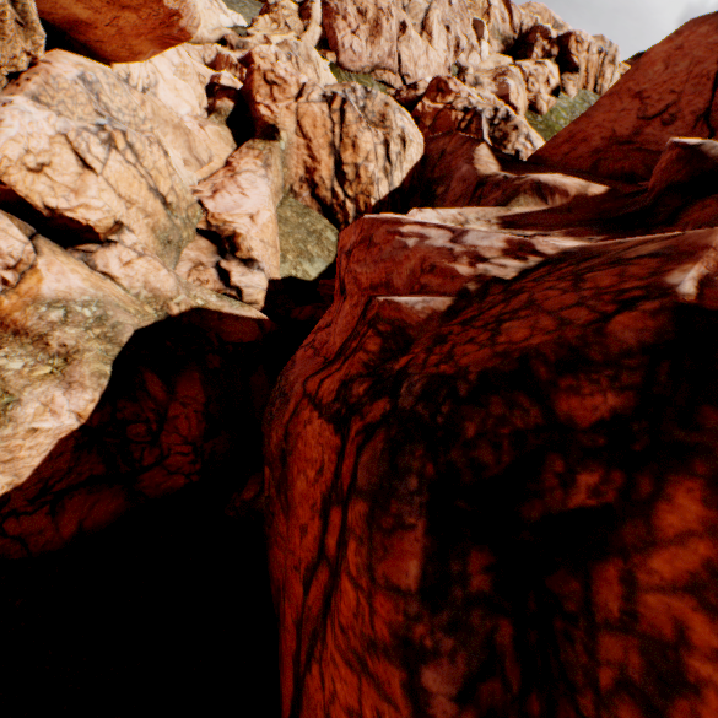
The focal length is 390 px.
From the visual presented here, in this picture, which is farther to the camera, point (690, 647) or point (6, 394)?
point (6, 394)

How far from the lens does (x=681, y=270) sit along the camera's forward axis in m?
4.19

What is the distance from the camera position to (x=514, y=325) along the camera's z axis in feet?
16.9

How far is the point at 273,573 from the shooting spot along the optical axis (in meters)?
10.4

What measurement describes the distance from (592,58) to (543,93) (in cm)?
1096

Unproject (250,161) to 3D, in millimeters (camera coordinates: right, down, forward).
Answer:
(-5942, -10948, 21526)

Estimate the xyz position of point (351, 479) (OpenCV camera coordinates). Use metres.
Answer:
(-0.09, 1.67, 5.53)

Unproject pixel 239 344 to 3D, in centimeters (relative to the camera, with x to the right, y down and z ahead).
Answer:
(-449, -58, 1499)

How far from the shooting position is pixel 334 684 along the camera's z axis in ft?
17.3

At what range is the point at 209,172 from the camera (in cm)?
2096

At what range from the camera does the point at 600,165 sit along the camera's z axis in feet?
77.4

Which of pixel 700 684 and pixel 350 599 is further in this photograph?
pixel 350 599

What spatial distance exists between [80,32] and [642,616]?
21560 mm

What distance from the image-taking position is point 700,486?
3364 mm

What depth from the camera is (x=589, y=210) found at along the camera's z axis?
52.5ft

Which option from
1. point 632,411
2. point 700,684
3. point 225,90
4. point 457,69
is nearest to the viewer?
point 700,684

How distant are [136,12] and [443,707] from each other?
20.1 m

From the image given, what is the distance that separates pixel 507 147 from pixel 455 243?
25984mm

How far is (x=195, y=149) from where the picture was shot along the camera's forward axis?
2011 cm

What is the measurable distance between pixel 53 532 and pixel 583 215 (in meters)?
20.5

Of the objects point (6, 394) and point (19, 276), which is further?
point (19, 276)

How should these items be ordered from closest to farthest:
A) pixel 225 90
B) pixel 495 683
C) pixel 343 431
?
pixel 495 683 → pixel 343 431 → pixel 225 90

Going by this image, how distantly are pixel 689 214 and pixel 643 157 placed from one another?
47.2 feet
